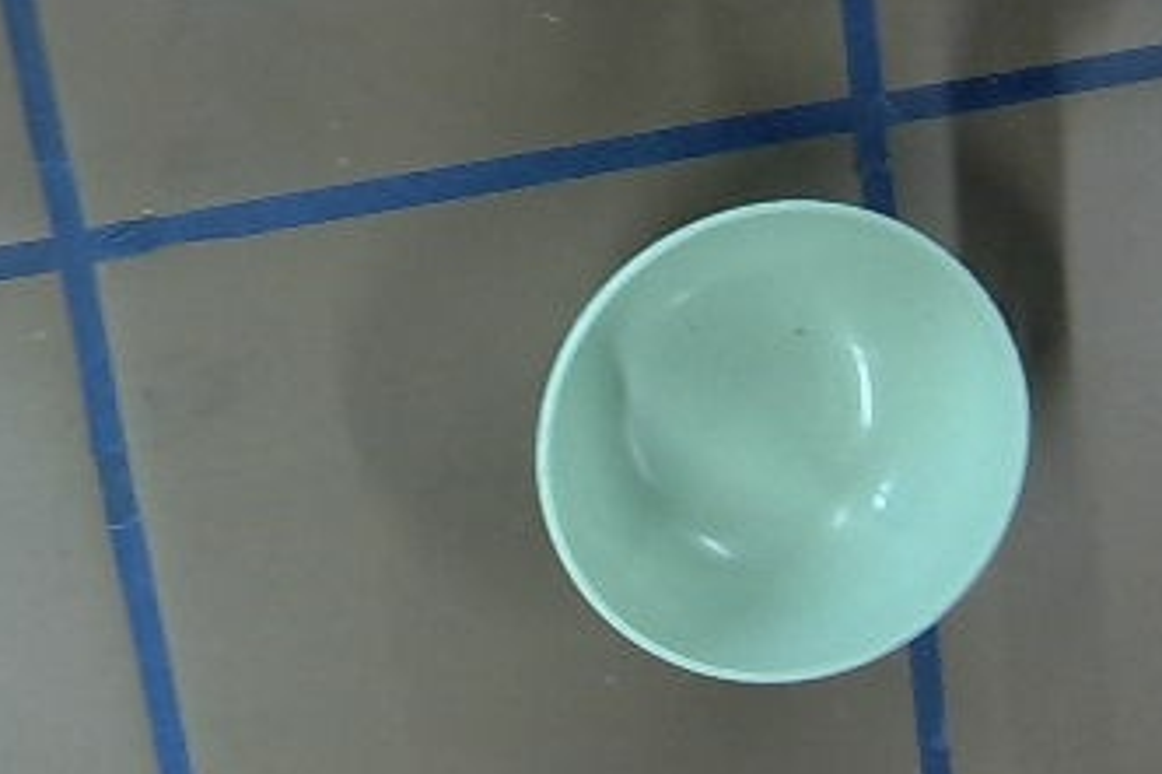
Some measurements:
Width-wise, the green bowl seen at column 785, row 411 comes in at 13.4 centimeters.
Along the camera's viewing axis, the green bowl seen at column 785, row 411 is 48.7 centimeters out.
